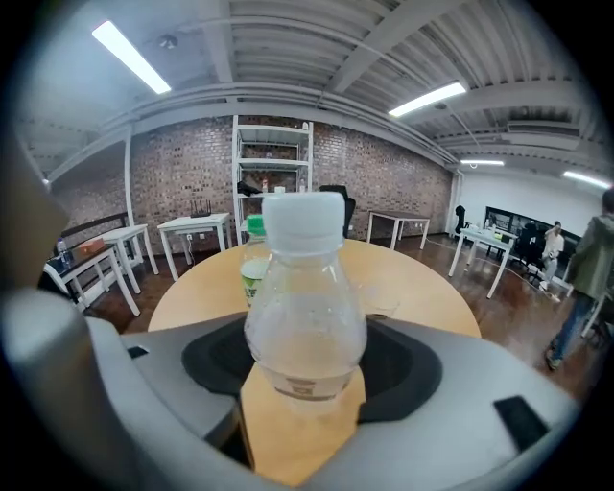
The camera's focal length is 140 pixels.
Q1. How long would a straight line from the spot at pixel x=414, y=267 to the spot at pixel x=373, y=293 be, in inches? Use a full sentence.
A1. The distance of the spot at pixel x=414, y=267 from the spot at pixel x=373, y=293 is about 12.2 in.

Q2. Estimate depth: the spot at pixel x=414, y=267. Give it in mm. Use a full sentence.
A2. From where the picture was taken, the spot at pixel x=414, y=267 is about 541 mm away.

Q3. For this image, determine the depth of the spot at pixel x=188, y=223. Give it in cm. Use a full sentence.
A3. The camera sees the spot at pixel x=188, y=223 at a depth of 138.2 cm.

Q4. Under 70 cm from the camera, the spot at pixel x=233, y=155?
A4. no

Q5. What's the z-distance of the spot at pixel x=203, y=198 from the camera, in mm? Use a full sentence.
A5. Along the camera's viewing axis, the spot at pixel x=203, y=198 is 2021 mm out.

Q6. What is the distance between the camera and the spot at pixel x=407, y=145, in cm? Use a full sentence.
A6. The spot at pixel x=407, y=145 is at a depth of 271.8 cm.

